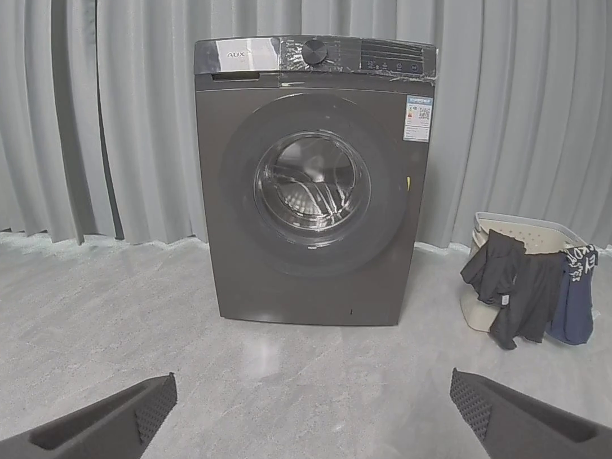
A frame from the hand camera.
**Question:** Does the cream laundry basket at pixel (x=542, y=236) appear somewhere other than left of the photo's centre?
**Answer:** Yes

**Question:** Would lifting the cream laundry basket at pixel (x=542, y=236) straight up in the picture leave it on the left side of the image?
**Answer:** No

